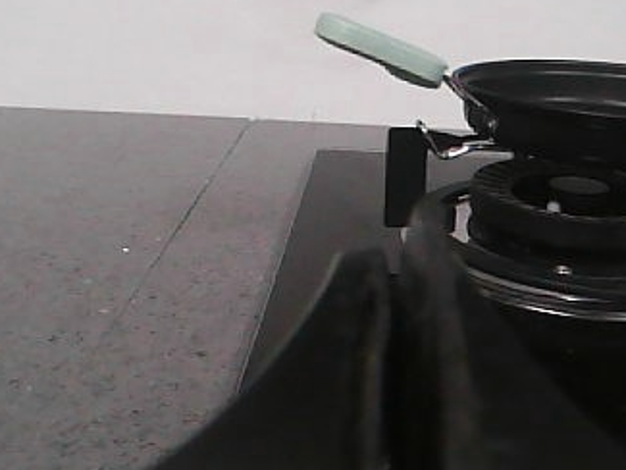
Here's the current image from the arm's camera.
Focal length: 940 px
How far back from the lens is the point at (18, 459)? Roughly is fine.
Roughly 0.32 m from the viewpoint.
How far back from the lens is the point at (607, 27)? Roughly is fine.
Roughly 0.71 m from the viewpoint.
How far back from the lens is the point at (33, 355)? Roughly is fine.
Roughly 0.39 m from the viewpoint.
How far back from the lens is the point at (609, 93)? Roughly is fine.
Roughly 0.53 m from the viewpoint.
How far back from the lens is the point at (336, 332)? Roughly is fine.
Roughly 0.10 m from the viewpoint.
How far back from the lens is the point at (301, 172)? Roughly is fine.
Roughly 0.63 m from the viewpoint.
